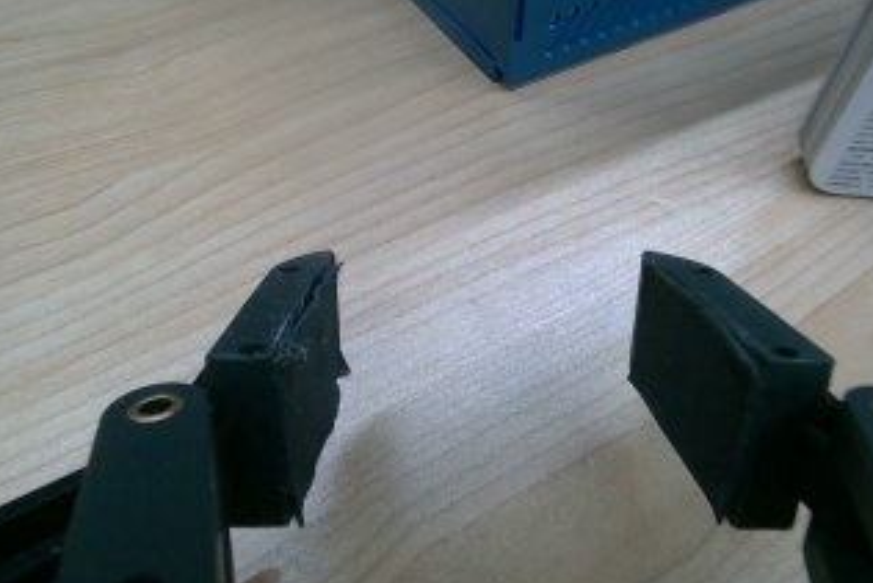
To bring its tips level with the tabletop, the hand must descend 17 mm.
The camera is 113 mm above the tabletop.
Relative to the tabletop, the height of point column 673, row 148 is 0 mm.
